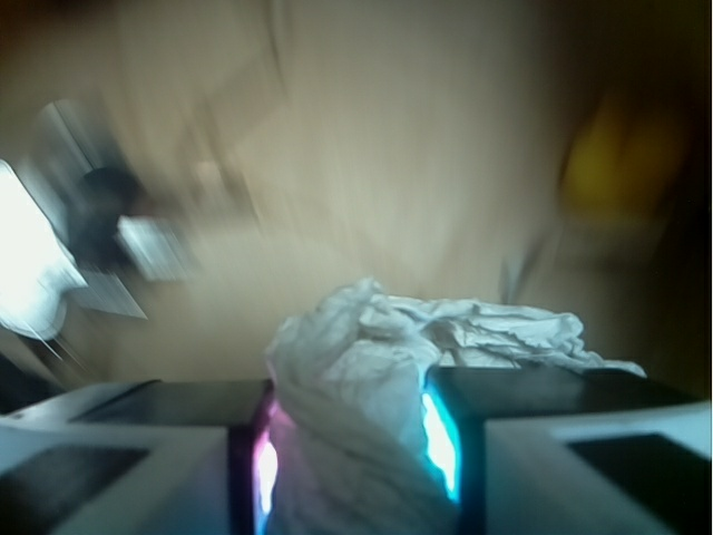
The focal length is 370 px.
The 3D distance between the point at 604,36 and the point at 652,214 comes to 57 millimetres.
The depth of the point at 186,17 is 106 millimetres.
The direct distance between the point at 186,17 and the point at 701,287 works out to 184 millimetres.
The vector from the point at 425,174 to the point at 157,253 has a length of 82 millimetres.
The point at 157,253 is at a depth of 103 millimetres.
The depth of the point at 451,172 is 113 millimetres.
